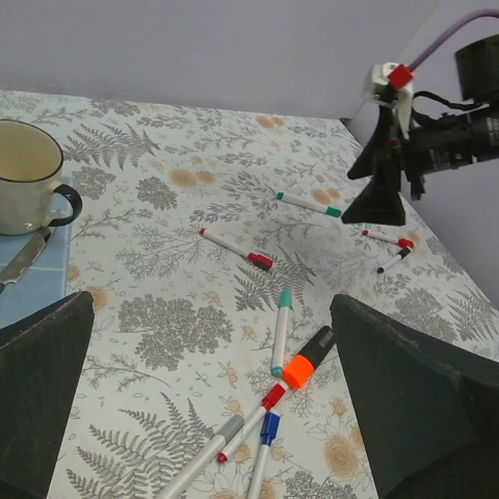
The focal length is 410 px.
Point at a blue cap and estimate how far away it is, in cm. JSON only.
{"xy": [270, 423], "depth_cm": 40.6}
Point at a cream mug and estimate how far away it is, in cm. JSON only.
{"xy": [14, 160], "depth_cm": 41.8}
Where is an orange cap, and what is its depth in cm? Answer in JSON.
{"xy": [296, 374], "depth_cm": 44.8}
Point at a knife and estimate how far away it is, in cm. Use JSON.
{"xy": [14, 270], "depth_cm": 40.4}
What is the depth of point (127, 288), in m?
0.450
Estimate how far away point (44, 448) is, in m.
0.108
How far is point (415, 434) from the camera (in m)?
0.087
